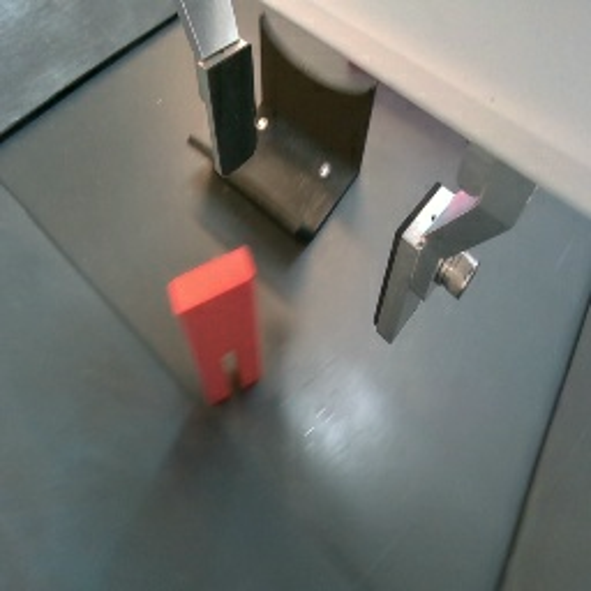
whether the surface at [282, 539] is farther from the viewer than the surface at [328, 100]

no

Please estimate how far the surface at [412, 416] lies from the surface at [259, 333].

roughly 121 millimeters

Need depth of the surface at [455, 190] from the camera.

About 344 millimeters from the camera.

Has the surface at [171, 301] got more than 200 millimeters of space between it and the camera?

yes

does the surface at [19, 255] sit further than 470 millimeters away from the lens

no

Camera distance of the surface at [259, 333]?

I'd say 280 millimeters.

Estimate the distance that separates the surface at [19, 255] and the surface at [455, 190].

They're about 372 millimeters apart.

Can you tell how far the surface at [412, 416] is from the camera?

Approximately 257 millimeters.

